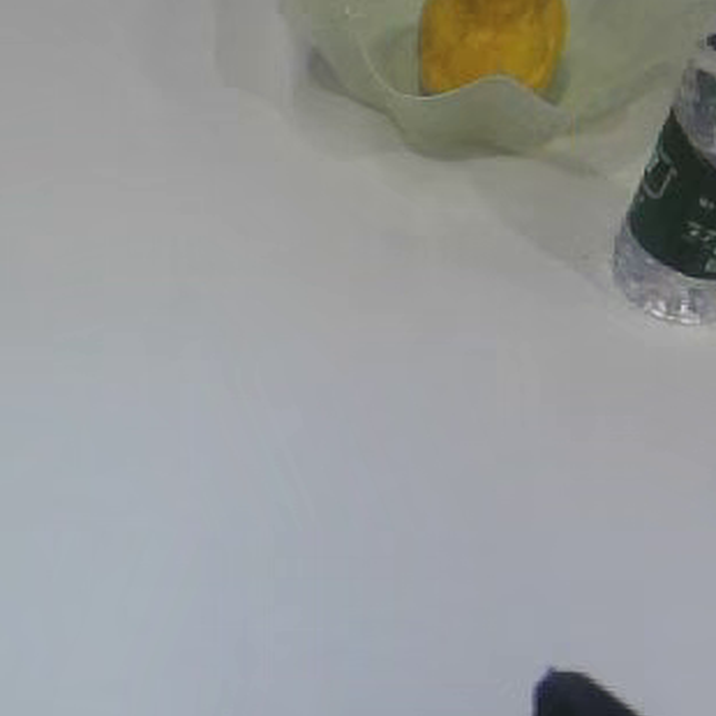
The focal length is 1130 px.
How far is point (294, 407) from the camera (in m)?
0.446
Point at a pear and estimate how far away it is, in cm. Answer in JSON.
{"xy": [495, 19], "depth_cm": 51.3}
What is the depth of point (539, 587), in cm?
39.8
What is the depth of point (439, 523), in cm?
41.4
